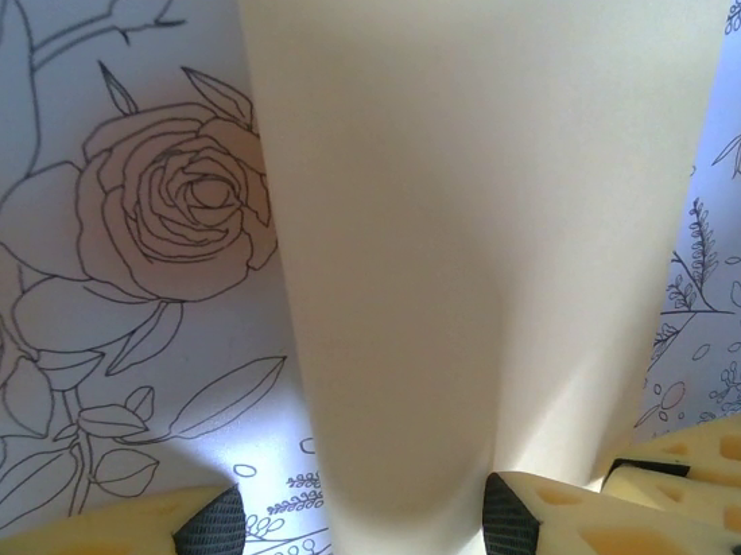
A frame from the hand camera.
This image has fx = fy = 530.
**Up-down offset from the TCP line to the paper at (104,357), per the wrist camera? In cm, please. Just the number. Positive means up.**
+3.4

**Is the paper at (104,357) leftwards compared to the claw?**
Yep.

